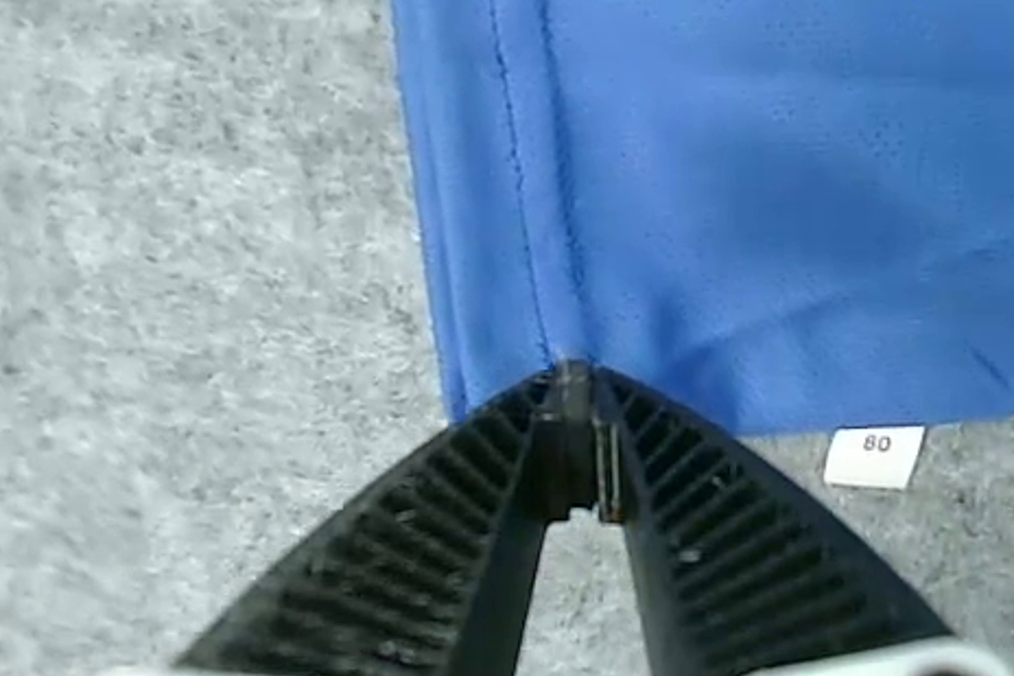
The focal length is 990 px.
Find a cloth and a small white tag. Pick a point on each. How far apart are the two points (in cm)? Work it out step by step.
Cloth: pixel (879, 64), depth ≈ 14.5 cm
Small white tag: pixel (873, 458), depth ≈ 16.3 cm
Offset in the image plane ≈ 6.2 cm
Depth offset = 16.3 - 14.5 = 1.8 cm
Total distance = √(offset in the image plane² + depth offset²) = √(6.2² + 1.8²) = 6.5 cm
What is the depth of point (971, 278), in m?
0.15
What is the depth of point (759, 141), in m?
0.14
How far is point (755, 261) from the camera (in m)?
0.15
